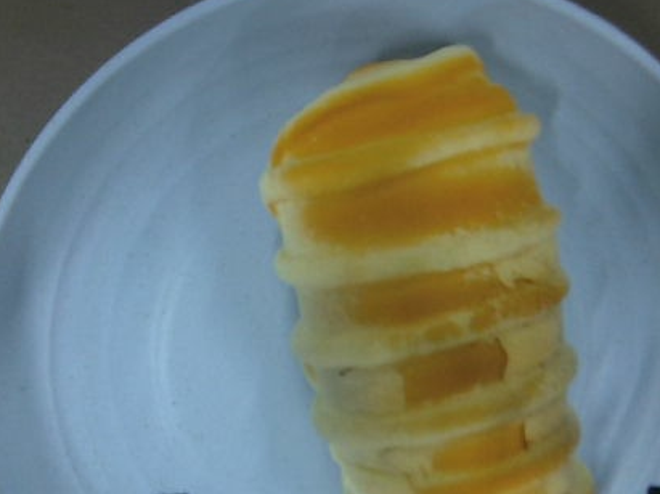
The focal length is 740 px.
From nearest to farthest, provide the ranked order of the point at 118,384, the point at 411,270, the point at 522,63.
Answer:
the point at 411,270 < the point at 522,63 < the point at 118,384

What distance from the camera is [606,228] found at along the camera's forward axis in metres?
0.19

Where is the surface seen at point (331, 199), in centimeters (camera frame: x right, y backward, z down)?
(0.0, -15.6, -1.0)

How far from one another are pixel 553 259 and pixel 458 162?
33 mm

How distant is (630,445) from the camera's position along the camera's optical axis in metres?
0.20

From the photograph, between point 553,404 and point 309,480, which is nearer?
point 553,404

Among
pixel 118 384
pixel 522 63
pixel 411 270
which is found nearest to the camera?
pixel 411 270

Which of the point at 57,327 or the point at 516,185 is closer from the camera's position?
the point at 516,185

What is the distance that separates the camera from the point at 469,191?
157mm

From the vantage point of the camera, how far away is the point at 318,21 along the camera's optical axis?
0.17 metres

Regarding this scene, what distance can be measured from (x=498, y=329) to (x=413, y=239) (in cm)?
2.7

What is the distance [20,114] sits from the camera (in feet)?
0.64

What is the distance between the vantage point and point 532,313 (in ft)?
0.53

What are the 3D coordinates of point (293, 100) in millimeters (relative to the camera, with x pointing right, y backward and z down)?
(-9, -183, -36)

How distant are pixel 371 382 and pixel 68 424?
3.38 inches

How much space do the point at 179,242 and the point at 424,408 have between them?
0.254 ft

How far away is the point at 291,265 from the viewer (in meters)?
0.17

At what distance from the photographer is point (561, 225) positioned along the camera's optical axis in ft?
0.64

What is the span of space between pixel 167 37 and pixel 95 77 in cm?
1.8

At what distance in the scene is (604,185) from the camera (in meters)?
0.19

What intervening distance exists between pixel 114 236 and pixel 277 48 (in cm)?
6.3

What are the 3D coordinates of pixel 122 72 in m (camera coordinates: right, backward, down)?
(-0.046, -0.166, -0.039)
